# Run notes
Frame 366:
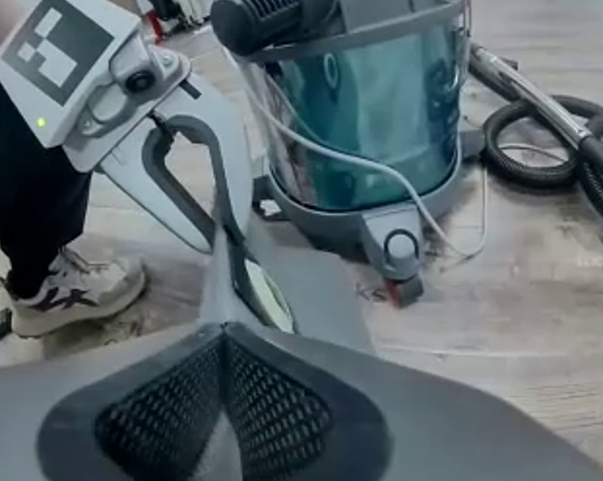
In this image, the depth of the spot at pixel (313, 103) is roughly 296 millimeters.
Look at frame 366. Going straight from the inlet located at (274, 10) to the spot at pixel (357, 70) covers 120 millimeters.
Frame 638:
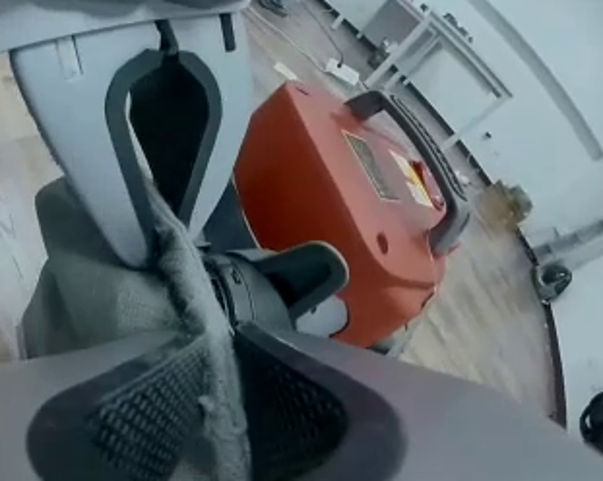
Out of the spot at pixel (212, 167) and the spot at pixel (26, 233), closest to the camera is the spot at pixel (212, 167).
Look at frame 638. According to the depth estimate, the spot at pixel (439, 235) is 220 millimeters from the camera.
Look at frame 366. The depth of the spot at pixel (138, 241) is 591 millimeters.
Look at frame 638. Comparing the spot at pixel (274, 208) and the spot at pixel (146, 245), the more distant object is the spot at pixel (274, 208).
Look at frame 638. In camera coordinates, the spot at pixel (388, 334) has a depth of 223 millimeters.
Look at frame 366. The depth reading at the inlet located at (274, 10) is 174 millimeters.
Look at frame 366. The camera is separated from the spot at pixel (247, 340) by 104 millimeters.
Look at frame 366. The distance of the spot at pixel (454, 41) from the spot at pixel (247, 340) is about 354 millimeters.
